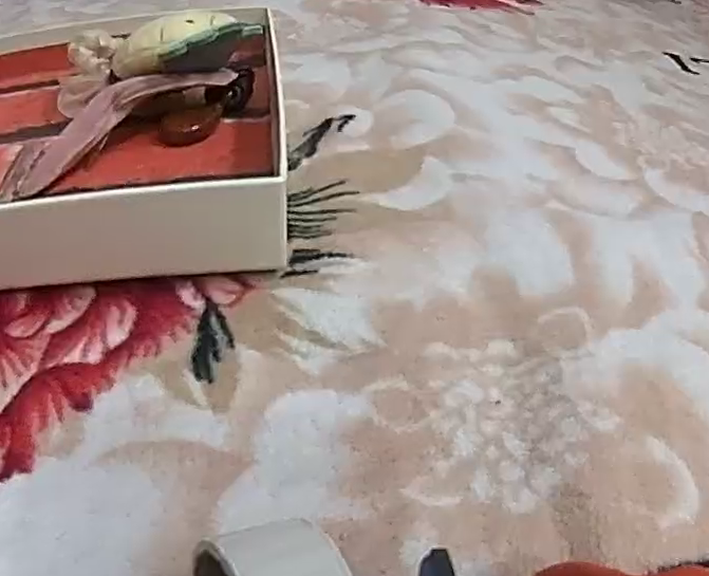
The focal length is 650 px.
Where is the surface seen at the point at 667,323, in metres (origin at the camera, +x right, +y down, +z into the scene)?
(0.103, 0.009, 0.198)

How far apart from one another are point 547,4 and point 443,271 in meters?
0.483

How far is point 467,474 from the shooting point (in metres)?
0.155

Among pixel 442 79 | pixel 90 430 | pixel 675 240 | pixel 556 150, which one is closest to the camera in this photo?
pixel 90 430

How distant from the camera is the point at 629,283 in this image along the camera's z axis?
0.215 m

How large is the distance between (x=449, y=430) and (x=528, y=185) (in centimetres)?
13.7

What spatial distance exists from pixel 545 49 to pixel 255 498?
1.306 feet

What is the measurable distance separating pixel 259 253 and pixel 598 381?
112mm

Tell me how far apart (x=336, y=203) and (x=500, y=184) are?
0.228 ft

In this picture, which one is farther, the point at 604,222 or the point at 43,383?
the point at 604,222

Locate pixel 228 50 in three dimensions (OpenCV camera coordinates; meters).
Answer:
(-0.057, -0.112, 0.285)

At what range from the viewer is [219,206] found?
19.7 cm

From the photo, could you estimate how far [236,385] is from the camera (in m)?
0.177

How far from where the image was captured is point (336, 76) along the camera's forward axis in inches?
14.21

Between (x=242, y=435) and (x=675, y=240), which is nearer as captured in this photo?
(x=242, y=435)

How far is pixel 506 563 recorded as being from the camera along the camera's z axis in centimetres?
13.4

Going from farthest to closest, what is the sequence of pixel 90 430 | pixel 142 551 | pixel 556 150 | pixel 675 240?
1. pixel 556 150
2. pixel 675 240
3. pixel 90 430
4. pixel 142 551

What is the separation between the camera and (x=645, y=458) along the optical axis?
0.504 feet

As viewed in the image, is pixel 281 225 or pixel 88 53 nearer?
pixel 281 225

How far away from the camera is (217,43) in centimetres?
27.8

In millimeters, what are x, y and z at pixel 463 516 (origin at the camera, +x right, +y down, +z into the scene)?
(26, 53, 145)

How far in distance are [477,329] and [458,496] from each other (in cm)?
6.1

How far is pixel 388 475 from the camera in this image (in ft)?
0.507
